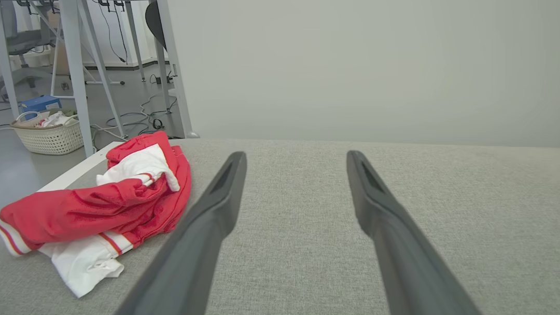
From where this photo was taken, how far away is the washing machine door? Not in frame
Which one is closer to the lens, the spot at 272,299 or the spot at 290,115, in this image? The spot at 272,299
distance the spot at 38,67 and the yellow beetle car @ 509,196 Not visible
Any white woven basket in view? Yes
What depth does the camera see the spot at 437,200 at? About 0.321 meters
